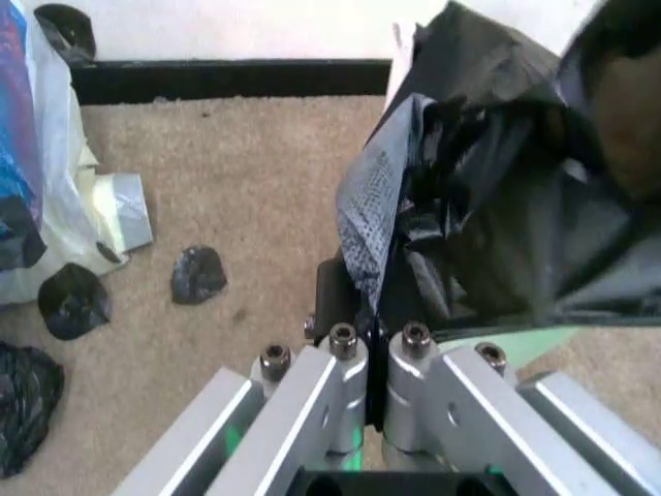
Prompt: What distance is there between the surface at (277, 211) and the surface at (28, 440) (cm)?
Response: That's roughly 32 cm.

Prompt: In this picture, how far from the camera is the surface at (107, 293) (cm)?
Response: The camera is 39 cm from the surface at (107, 293).

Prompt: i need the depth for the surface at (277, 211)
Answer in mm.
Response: Roughly 476 mm.

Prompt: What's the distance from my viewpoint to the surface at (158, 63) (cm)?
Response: Looks like 51 cm.

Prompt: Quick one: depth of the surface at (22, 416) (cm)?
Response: It's about 30 cm away.

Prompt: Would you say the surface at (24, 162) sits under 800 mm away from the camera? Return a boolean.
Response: True

